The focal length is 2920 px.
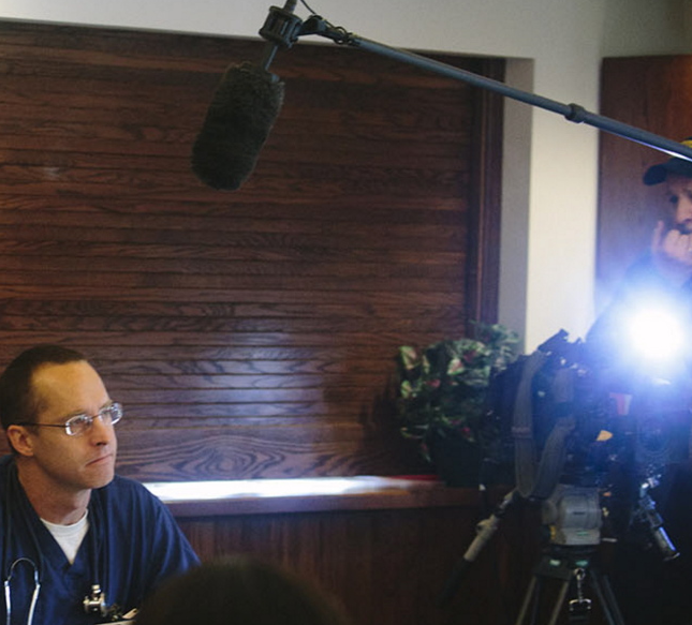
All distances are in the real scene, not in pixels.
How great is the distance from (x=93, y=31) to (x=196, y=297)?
0.83m

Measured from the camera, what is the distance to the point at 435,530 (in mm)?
8388

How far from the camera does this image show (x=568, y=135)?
29.1 ft

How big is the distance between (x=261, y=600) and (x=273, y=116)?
3.65 m

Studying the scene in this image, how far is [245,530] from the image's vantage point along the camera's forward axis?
26.2ft

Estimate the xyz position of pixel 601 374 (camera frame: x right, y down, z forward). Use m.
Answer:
(0.63, 0.15, 7.23)

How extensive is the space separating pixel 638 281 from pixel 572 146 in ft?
4.12

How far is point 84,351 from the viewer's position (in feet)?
26.7

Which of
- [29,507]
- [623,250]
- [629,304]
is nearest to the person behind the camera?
[29,507]

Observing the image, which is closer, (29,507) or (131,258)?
(29,507)

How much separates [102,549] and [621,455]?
198cm

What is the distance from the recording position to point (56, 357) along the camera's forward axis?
572 centimetres

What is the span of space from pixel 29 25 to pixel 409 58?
2.75 m

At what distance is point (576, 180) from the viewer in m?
8.89

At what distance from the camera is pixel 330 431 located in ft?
28.6

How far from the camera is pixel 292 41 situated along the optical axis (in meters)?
5.55

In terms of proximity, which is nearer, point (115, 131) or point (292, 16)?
point (292, 16)

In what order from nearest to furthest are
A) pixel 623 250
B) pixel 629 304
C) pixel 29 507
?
1. pixel 29 507
2. pixel 629 304
3. pixel 623 250

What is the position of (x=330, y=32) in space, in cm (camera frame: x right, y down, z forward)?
(-3, -52, 544)

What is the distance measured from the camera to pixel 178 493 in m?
8.05

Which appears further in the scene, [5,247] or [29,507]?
[5,247]

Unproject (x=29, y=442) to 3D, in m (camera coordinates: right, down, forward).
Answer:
(-0.61, 0.25, 5.59)

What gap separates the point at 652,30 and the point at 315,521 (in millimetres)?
2089
